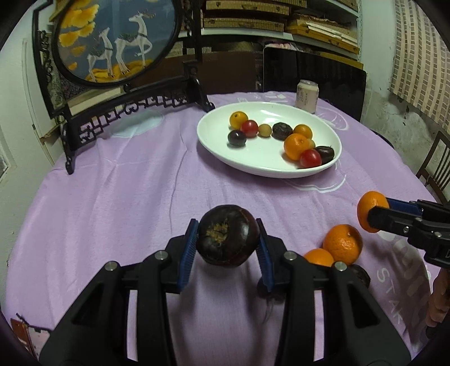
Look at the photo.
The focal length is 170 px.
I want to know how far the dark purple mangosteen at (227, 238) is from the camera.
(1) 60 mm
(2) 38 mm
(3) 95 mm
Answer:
(3) 95 mm
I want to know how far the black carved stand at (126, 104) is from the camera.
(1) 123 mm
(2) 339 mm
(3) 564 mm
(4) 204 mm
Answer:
(2) 339 mm
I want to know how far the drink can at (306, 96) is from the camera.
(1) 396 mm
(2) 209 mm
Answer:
(1) 396 mm
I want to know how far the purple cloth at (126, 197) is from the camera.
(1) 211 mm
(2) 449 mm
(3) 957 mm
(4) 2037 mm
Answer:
(1) 211 mm
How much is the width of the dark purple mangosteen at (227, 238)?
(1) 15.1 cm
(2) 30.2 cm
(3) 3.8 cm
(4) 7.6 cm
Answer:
(3) 3.8 cm
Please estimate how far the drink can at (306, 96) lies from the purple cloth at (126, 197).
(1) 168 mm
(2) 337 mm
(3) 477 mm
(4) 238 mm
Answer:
(3) 477 mm
